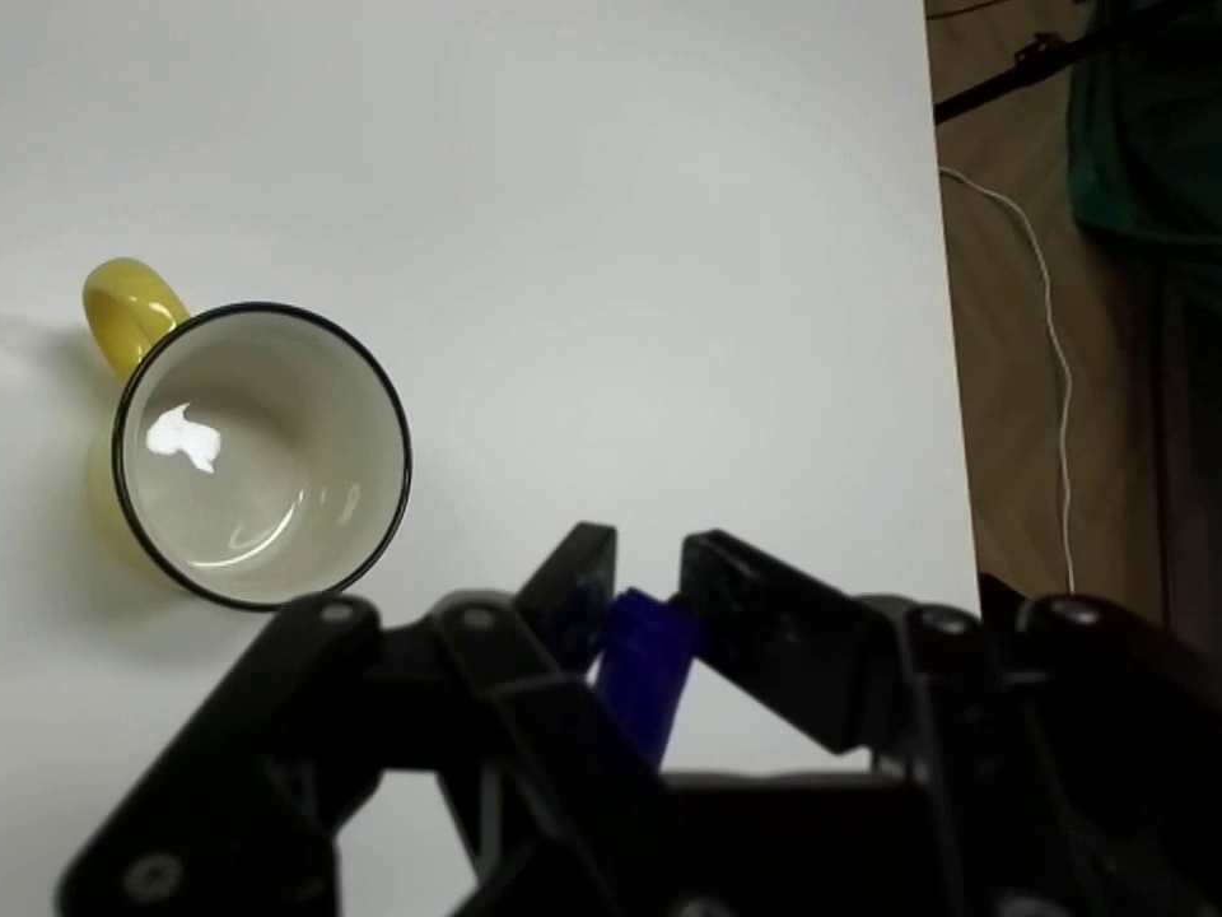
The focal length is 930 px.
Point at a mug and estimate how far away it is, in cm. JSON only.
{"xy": [251, 450], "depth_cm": 37.1}
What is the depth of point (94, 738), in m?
0.334
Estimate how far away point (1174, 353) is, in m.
2.387
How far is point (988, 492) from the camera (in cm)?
194.9
